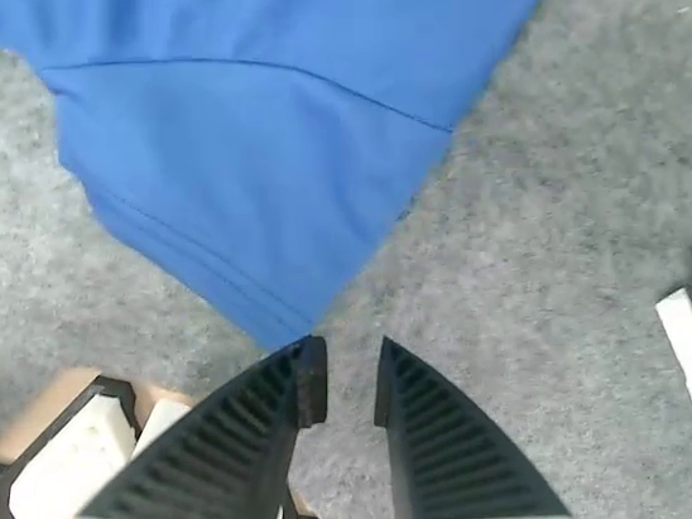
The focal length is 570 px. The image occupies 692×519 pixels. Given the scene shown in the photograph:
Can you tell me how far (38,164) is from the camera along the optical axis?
0.690ft

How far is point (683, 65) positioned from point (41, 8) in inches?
8.76

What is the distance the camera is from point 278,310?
21.4cm

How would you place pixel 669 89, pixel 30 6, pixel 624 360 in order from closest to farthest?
pixel 30 6, pixel 669 89, pixel 624 360

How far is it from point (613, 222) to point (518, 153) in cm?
5.0

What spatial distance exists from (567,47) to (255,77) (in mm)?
112

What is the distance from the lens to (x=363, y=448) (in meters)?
0.25

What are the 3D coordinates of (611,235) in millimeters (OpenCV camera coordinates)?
(108, -10, 229)

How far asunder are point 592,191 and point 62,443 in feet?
0.76

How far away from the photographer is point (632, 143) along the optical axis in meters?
0.22

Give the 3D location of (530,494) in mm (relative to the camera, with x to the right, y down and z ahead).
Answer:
(28, 36, 85)

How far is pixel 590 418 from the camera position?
256 mm

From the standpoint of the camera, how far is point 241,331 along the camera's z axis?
0.23 meters

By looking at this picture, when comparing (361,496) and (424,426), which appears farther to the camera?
(361,496)

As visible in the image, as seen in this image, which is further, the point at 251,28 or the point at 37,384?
the point at 37,384

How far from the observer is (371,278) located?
0.752 feet

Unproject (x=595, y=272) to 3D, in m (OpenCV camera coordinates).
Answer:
(0.103, 0.005, 0.233)

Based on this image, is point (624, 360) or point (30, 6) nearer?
point (30, 6)

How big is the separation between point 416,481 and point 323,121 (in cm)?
13.7

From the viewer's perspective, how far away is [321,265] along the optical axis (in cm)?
21.0

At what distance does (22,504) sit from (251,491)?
19.6 centimetres

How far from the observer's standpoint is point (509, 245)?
227 mm

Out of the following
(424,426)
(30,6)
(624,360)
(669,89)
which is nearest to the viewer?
(424,426)
